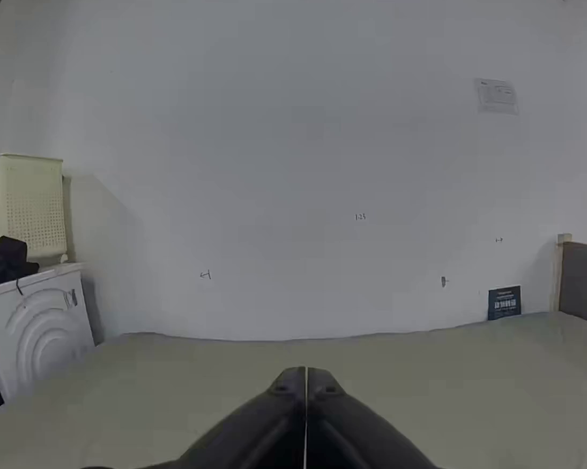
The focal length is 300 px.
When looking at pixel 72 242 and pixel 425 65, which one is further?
pixel 72 242

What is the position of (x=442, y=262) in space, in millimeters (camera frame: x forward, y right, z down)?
(1121, 596, 111)

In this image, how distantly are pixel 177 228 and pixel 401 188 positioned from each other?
912mm

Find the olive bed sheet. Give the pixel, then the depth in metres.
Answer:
(436, 389), 0.664 metres

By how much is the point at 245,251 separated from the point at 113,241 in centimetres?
64.2

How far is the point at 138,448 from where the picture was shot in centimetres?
49.0

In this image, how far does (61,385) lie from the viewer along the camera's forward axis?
696 millimetres

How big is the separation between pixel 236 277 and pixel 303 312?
297mm

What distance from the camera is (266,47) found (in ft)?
3.675

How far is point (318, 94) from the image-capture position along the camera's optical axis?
1.121 metres

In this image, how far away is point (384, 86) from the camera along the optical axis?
109.7 centimetres

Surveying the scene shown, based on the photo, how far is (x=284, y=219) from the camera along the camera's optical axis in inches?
45.75

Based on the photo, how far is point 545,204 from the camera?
105.5cm

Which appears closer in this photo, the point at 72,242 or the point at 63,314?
the point at 63,314

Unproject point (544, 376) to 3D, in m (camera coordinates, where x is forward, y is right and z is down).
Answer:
(0.575, 0.679, 0.383)

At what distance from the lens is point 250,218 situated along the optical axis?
3.851 ft

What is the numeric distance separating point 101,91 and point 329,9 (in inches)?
44.39
